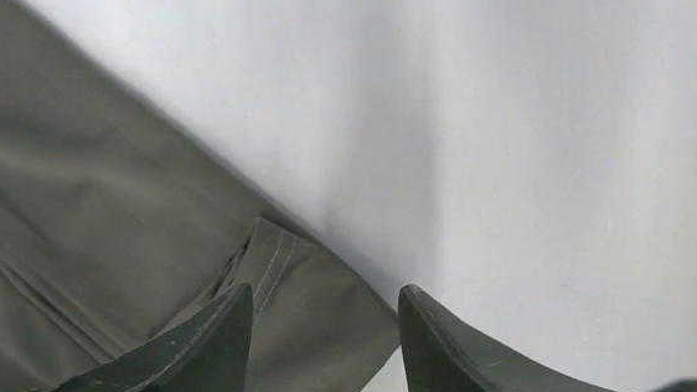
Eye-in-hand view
<question>Should the hand be moved left or right to match up with the grey cloth @ (83, 227)?</question>
<answer>To line up with the grey cloth @ (83, 227), the gripper must shift left.</answer>
<question>how far is the grey cloth @ (83, 227) in front of gripper along the direction its pointing</question>
<answer>The along-axis distance from the fingertips to the grey cloth @ (83, 227) works out to 8.6cm.</answer>
